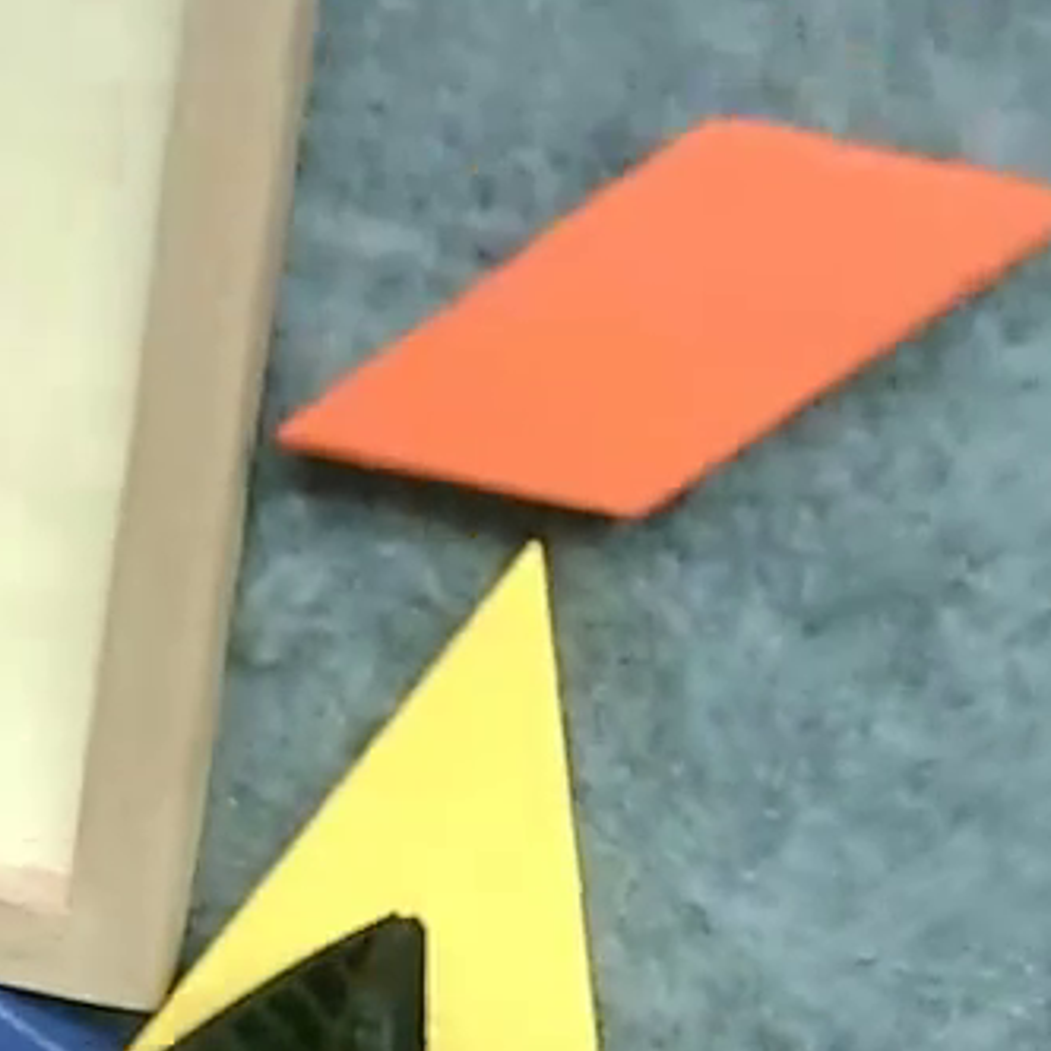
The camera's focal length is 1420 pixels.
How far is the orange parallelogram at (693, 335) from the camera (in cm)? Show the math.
Physical span ~ 2.6 cm
Endpoints: (595, 191), (761, 434)
Span in the image = sqrt((761 - 595)**2 + (434 - 191)**2) = 294 px
Distance = focal length * physical span / span in the image = 1420 * 2.6 / 294 = 12.6 cm
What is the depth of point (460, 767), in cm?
14.1
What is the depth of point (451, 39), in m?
0.132
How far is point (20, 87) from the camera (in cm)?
13.1
